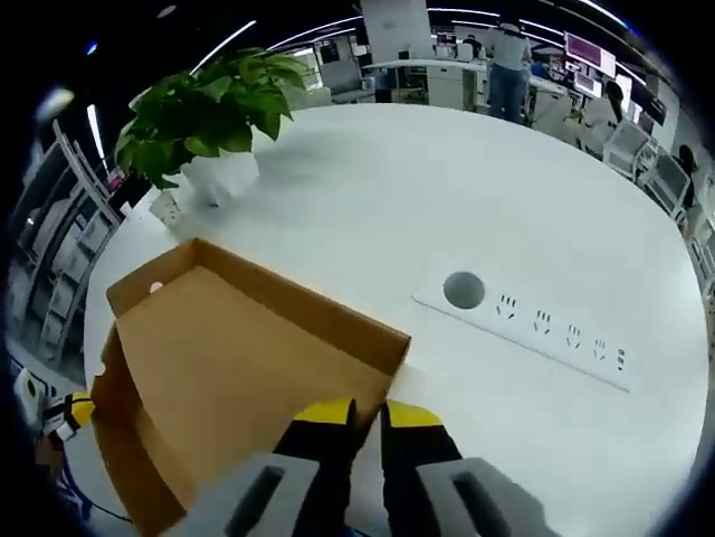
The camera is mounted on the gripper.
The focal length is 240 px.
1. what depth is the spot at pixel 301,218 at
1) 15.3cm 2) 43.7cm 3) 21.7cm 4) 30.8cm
4
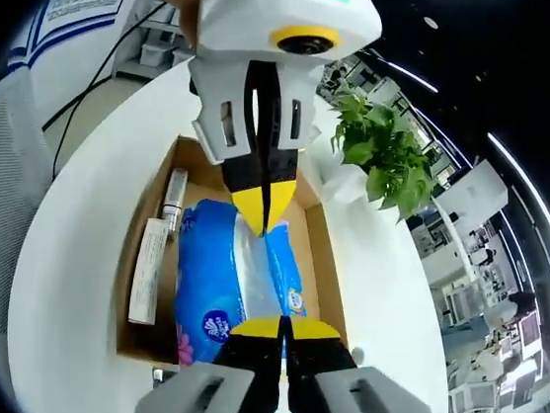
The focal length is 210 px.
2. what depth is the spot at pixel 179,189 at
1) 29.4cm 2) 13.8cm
1
